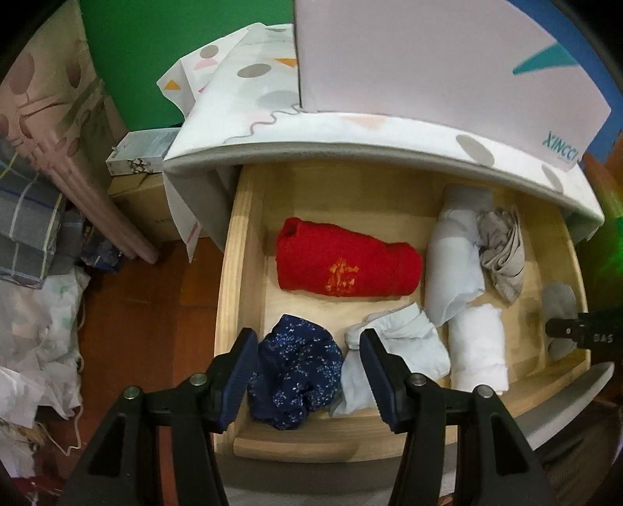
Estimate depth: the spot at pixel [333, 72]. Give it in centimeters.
10.1 centimeters.

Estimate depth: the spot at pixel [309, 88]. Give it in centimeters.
11.1 centimeters.

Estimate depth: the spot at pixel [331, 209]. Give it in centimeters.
26.3 centimeters.

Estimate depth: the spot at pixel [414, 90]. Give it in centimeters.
10.6 centimeters.

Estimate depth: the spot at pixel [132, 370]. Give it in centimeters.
47.7 centimeters.

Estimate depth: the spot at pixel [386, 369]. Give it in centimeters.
8.2 centimeters.

